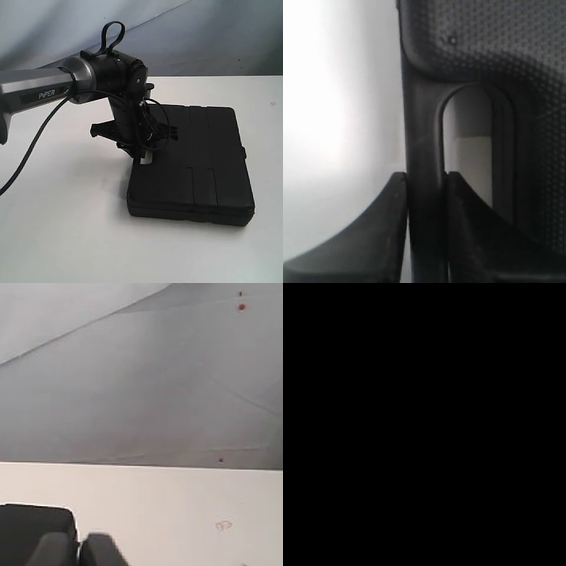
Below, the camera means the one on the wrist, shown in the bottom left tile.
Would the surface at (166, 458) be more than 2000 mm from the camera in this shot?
no
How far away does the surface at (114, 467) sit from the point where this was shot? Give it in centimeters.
Maybe 71.0 cm.
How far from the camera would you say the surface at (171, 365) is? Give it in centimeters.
The depth is 93.4 cm.
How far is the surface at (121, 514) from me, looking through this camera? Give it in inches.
Roughly 23.8 in from the viewpoint.
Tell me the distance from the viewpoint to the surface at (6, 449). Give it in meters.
Approximately 0.984 m.
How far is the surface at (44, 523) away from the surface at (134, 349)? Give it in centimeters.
49.4 cm
